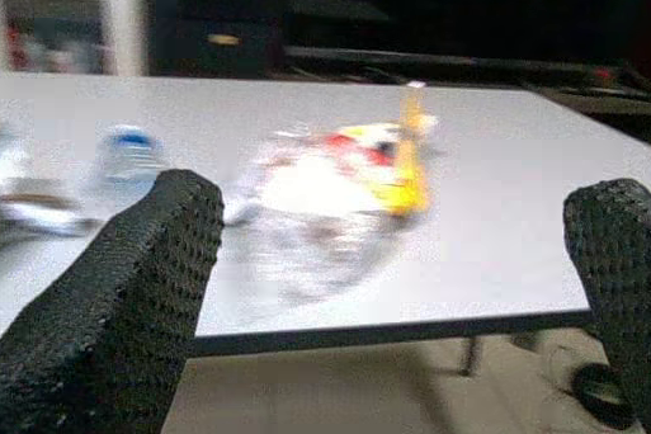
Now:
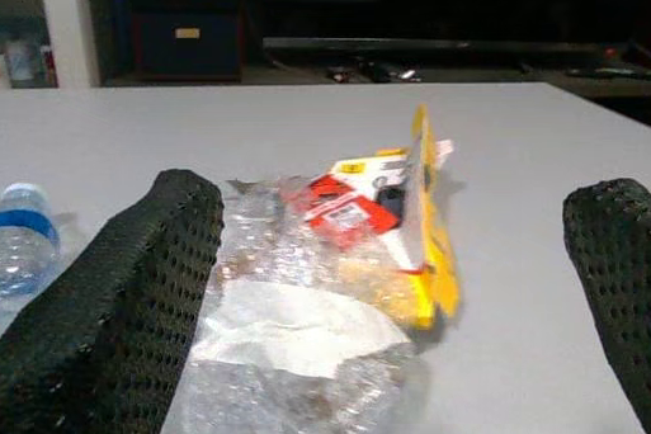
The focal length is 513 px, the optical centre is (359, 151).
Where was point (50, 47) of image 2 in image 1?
[104, 46]
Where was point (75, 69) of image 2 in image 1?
[125, 65]
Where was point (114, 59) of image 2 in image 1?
[159, 59]
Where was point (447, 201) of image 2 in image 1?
[431, 161]
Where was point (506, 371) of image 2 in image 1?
[455, 247]
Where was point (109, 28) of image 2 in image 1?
[156, 33]
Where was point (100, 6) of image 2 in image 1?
[150, 14]
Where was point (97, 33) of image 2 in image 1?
[146, 36]
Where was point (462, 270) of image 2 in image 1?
[435, 199]
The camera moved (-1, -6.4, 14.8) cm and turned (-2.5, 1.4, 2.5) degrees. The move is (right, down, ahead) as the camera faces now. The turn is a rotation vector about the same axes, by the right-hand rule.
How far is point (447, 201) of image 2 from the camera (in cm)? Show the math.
Same point in image 1: (431, 161)
Lens distortion: small
With the camera's turn undone = (431, 161) rotated by (2.5, -1.4, -2.5) degrees = (418, 136)
Shift in y = 136 - 201 = -65 px
Pixels from centre = 136 - 151 = -15 px
Depth = (focal length · move down - pixels from centre · move ahead) / shift = (513 · (-6.4) - (-15) · 14.8) / (-65) = (-3283.2 - (-222)) / (-65) = -3061.2 / (-65) = 47.1 cm
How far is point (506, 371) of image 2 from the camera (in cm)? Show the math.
Same point in image 1: (455, 247)
Lens distortion: small
With the camera's turn undone = (455, 247) rotated by (2.5, -1.4, -2.5) degrees = (445, 220)
Shift in y = 220 - 371 = -151 px
Pixels from centre = 220 - 151 = 69 px
Depth = (focal length · move down - pixels from centre · move ahead) / shift = (513 · (-6.4) - 69 · 14.8) / (-151) = (-3283.2 - 1021.2) / (-151) = -4304.4 / (-151) = 28.5 cm
